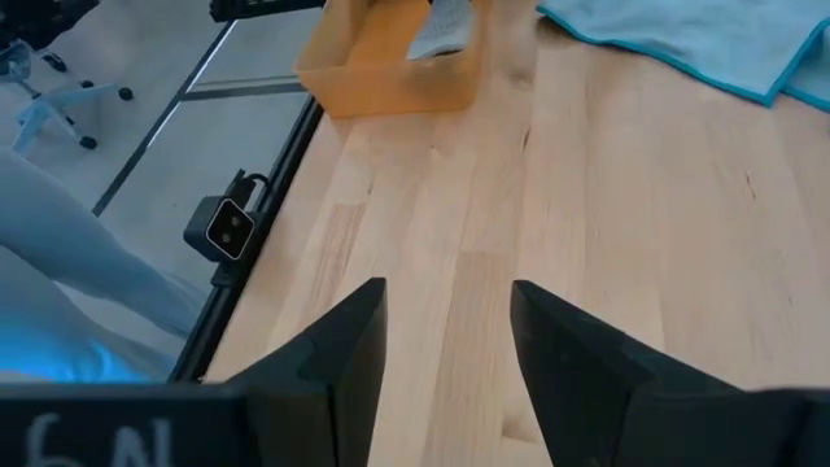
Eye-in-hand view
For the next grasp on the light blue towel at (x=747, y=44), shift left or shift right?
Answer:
Right
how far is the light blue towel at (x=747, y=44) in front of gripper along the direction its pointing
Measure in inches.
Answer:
About 12.1 in
